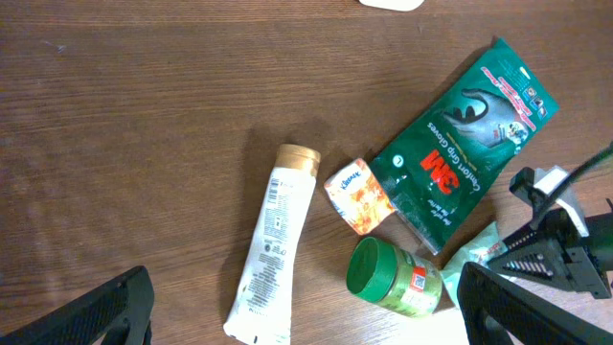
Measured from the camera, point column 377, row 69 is 16.0 inches away.
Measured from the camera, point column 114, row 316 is 3.0 inches away.
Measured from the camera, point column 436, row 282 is 12.9 inches away.
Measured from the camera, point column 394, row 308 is 12.7 inches away.
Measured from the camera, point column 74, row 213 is 12.1 inches away.
